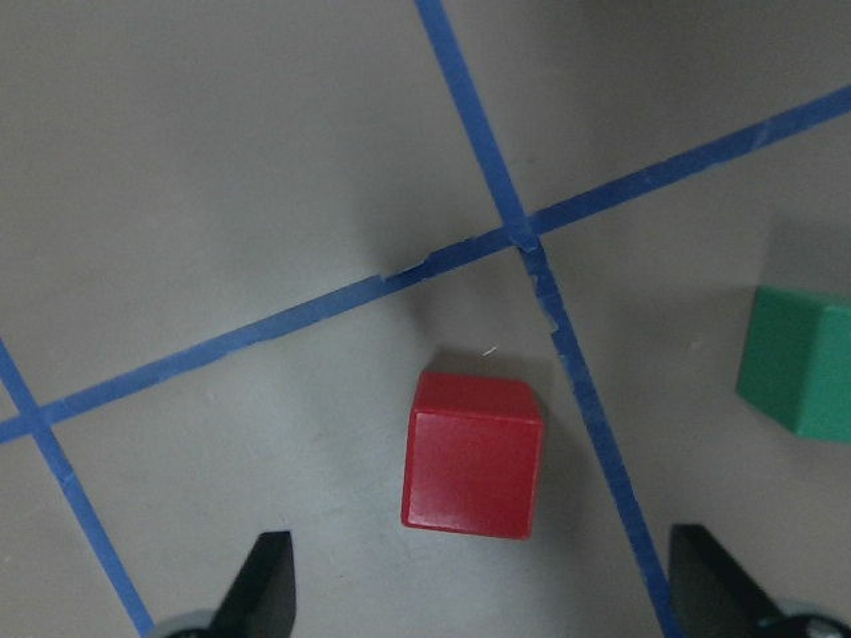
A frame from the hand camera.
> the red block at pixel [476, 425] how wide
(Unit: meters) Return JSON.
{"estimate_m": 0.048}
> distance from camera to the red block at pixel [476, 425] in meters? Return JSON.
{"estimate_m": 0.225}
